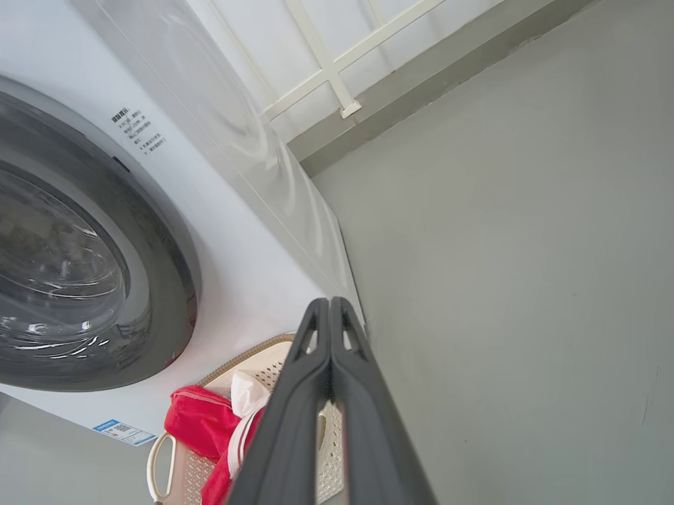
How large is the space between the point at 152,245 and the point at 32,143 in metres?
0.143

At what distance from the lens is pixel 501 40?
1.140 metres

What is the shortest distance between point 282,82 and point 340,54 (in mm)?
225

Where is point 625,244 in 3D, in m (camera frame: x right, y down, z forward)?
(0.422, -0.012, 0.523)

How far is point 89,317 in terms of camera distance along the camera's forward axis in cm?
49.4

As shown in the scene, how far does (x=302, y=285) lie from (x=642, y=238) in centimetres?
49.8

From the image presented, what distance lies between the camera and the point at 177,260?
40.2 centimetres

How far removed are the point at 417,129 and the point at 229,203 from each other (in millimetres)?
886

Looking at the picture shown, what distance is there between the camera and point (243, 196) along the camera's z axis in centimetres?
43.0

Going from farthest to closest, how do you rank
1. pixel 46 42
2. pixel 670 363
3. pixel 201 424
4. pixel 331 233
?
pixel 331 233 > pixel 201 424 > pixel 670 363 > pixel 46 42

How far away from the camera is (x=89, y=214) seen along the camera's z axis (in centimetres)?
37.3

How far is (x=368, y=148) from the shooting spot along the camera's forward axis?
49.08 inches

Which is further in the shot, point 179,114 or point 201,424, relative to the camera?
point 201,424

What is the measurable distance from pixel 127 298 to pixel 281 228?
234 mm

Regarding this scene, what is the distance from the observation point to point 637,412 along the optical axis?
0.376 meters

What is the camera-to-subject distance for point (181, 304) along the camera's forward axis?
436 millimetres

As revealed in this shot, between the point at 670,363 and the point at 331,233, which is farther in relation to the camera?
the point at 331,233

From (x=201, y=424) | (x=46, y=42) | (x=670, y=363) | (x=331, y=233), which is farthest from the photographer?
(x=331, y=233)

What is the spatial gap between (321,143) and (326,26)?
37.6cm

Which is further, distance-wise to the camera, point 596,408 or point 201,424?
point 201,424

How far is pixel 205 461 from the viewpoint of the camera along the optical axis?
0.558 meters

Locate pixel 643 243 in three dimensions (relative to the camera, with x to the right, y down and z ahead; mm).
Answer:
(436, -12, 508)

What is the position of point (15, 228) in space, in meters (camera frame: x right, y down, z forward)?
(-0.416, -0.033, 0.416)
